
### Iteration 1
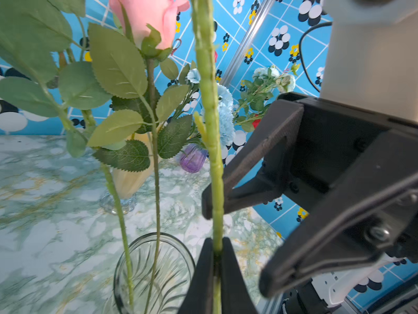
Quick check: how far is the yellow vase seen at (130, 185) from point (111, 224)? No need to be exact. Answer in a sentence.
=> It's about 4 inches.
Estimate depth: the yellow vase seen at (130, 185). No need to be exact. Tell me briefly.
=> Approximately 17 inches.
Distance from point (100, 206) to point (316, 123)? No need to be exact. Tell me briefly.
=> About 21 inches.

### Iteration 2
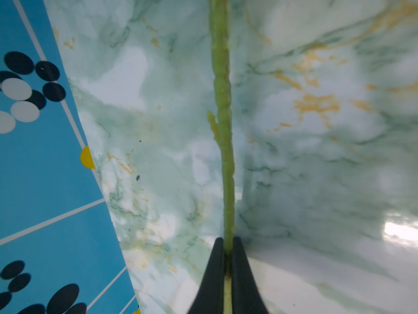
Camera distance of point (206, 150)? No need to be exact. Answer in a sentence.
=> It's 3 inches away.
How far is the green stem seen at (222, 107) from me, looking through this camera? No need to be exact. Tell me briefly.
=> Close to 3 inches.
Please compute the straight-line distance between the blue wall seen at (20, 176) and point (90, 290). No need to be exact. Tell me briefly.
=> roughly 6 inches
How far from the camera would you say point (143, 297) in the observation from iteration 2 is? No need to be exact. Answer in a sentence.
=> It's about 7 inches away.

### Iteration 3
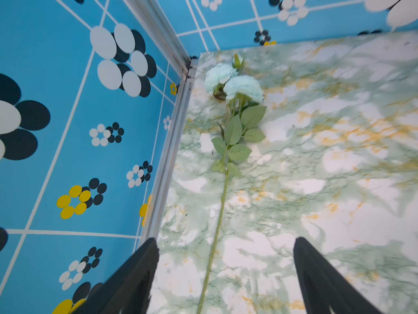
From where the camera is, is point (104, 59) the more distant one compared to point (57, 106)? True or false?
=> true
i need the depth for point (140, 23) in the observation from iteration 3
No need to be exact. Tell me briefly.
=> 14 inches.
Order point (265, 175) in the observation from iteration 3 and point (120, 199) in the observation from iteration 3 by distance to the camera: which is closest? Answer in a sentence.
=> Point (265, 175) in the observation from iteration 3 is nearer the lens.

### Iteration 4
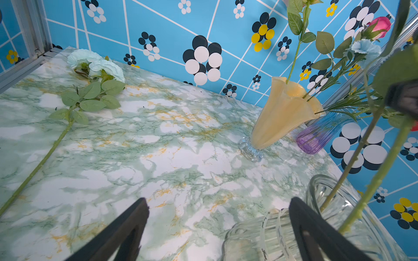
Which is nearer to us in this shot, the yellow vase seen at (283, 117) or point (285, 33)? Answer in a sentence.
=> Pretty sure it's the yellow vase seen at (283, 117).
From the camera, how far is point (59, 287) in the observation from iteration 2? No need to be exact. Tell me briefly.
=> Maybe 8 inches.
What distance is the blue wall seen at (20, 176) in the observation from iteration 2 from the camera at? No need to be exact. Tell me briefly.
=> Depth: 7 inches.
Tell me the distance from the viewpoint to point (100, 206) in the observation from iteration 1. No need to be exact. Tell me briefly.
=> Around 18 inches.
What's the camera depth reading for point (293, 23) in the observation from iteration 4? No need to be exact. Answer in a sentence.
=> The camera is 16 inches from point (293, 23) in the observation from iteration 4.
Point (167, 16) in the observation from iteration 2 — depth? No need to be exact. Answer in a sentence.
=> Its depth is about 3 inches.
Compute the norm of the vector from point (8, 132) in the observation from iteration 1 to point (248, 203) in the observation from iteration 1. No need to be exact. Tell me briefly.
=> Best guess: 27 inches.
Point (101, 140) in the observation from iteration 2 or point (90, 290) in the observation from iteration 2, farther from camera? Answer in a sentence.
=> The more distant is point (90, 290) in the observation from iteration 2.
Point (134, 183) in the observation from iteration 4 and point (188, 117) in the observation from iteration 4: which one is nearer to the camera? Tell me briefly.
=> Should be point (134, 183) in the observation from iteration 4.
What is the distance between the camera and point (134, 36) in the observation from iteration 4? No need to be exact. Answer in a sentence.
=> Its depth is about 18 inches.
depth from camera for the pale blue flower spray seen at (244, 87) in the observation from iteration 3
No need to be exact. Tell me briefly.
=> Close to 12 inches.
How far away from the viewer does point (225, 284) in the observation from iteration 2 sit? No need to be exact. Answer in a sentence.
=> It's 4 inches away.
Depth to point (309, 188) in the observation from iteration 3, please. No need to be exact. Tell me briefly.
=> Looks like 11 inches.
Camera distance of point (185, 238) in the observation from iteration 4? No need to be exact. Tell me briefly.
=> Somewhere near 10 inches.
